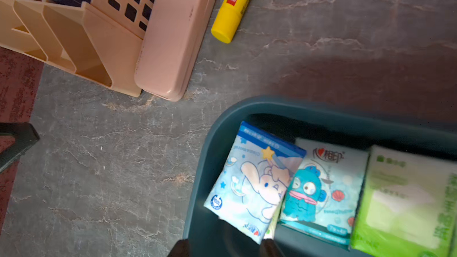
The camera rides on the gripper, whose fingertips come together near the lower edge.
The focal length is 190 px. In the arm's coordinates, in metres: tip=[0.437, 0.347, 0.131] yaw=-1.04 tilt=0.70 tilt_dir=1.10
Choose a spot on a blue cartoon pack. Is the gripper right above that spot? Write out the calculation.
Blue cartoon pack: pixel (264, 160)
Where the gripper would land: (252, 222)
Gap right in the picture ≈ 0.009 m
Gap up in the picture ≈ 0.043 m
Picture right, in the arm's axes = (cos(yaw), sin(yaw)) = (cos(-1.04), sin(-1.04)) = (0.506, -0.862)
Picture up, in the arm's axes = (-sin(yaw), cos(yaw)) = (0.862, 0.506)
Move = gap right * picture right + gap up * picture up = 0.009 * (0.506, -0.862) + 0.043 * (0.862, 0.506) = (0.042, 0.014) m
Goal = tip + move = (0.437, 0.347) + (0.042, 0.014) = (0.479, 0.361) m
Length of the move = sqrt(0.042^2 + 0.014^2) = 0.044 m
Lined up (within 0.02 m)? 0.044 >= 0.02, so no
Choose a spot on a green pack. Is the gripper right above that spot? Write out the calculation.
Green pack: pixel (415, 186)
Where the gripper would land: (252, 222)
Gap right in the picture ≈ 0.103 m
Gap up in the picture ≈ 0.028 m
Picture right, in the arm's axes = (cos(yaw), sin(yaw)) = (cos(-1.04), sin(-1.04)) = (0.506, -0.862)
Picture up, in the arm's axes = (-sin(yaw), cos(yaw)) = (0.862, 0.506)
Move = gap right * picture right + gap up * picture up = 0.103 * (0.506, -0.862) + 0.028 * (0.862, 0.506) = (0.076, -0.075) m
Goal = tip + move = (0.437, 0.347) + (0.076, -0.075) = (0.513, 0.272) m
Length of the move = sqrt(0.076^2 + (-0.075)^2) = 0.107 m
Lined up (within 0.02 m)? 0.107 >= 0.02, so no
